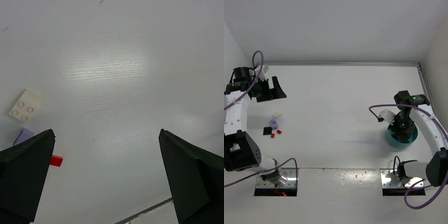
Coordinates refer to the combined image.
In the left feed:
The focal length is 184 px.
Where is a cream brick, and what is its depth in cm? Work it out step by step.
Pixel: (25, 106)
Edges: (17, 119), (35, 93)
Span in pixels = √((35 - 17)² + (119 - 93)²) = 32 px
True span ≈ 5.0 cm
Distance from the camera = focal length · true span / span in pixels = 184 · 5.0 / 32 = 28.8 cm
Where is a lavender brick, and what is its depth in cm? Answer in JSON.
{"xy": [21, 136], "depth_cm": 28.5}
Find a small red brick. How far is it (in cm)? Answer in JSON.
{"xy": [56, 161], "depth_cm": 33.3}
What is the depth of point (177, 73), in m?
0.423
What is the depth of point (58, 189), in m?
0.352
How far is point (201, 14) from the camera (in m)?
0.426
